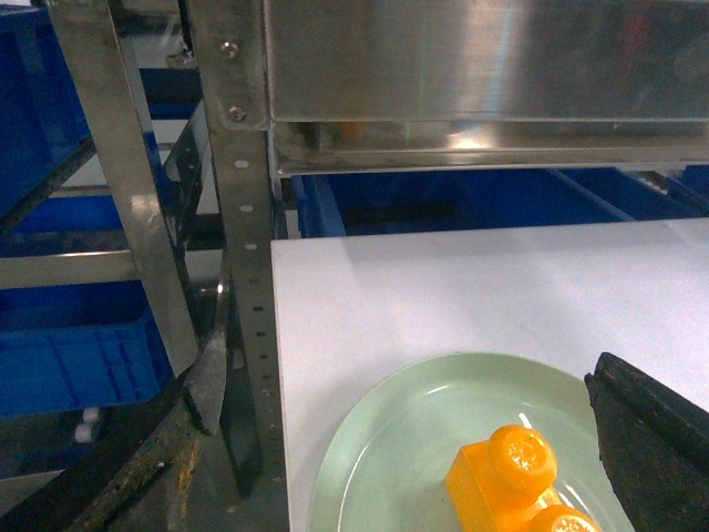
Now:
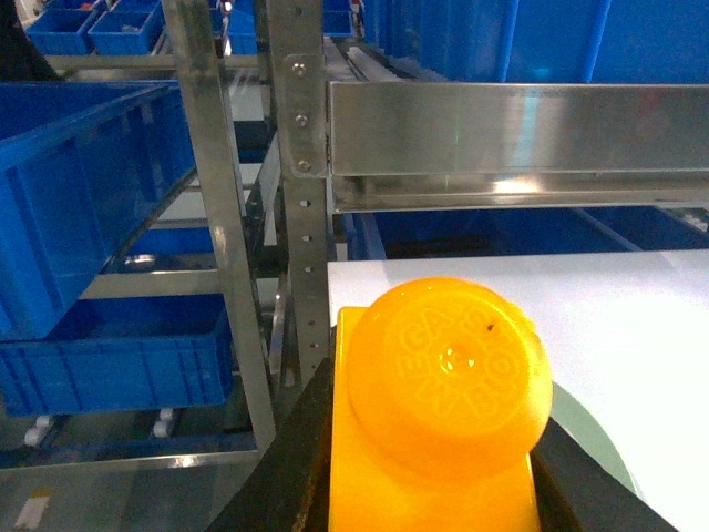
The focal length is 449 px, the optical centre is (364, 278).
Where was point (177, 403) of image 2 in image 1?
[103, 402]
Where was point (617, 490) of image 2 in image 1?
on the gripper
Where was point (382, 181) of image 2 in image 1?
[338, 131]
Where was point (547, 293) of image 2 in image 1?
[546, 275]
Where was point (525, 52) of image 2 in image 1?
out of view
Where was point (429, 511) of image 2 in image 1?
out of view
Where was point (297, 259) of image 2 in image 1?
[235, 234]
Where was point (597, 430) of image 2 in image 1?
hidden
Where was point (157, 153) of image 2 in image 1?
[51, 100]
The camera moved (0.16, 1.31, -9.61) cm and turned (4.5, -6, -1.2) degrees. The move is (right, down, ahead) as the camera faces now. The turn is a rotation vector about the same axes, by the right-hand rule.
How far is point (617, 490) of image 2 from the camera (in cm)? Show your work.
Match in image 1: it moves with the camera, so can't triangulate
Depth by eye ~ 6.3 cm
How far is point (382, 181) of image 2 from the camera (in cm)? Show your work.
Match in image 1: (338, 131)
Lens distortion: small
Without the rotation = (338, 131) rotated by (-4.5, 6, 1.2) degrees = (388, 169)
Disparity in y = 169 - 181 = -12 px
Pixels from centre = 169 - 278 = -109 px
Depth = (focal length * move down - pixels from centre * move ahead) / disparity = (449 * 1.31 - (-109) * (-9.61)) / (-12) = (588.19 - 1047.49) / (-12) = -459.3 / (-12) = 38.3 cm
